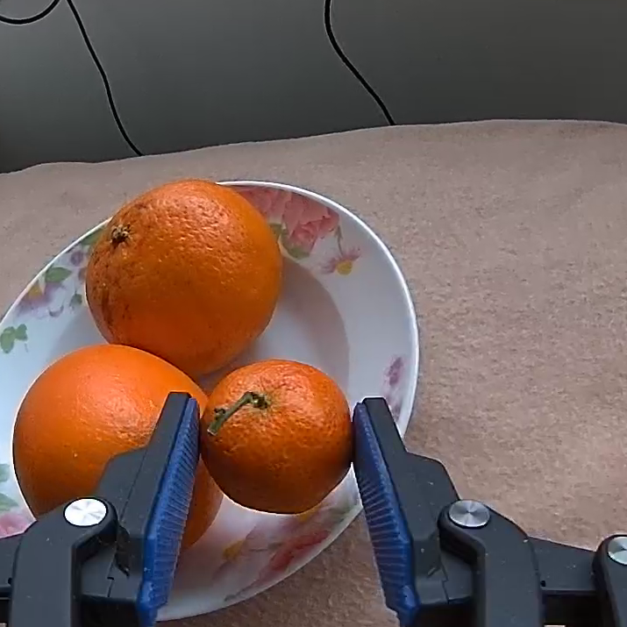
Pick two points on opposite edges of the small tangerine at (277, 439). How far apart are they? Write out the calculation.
Actual size ≈ 3.6 cm
Endpoints: (271, 512), (284, 359)
Size in the image = √((284 − 271)² + (512 − 359)²) = 154 px
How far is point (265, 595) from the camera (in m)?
0.146
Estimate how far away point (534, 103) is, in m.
0.372
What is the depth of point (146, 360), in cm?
15.0
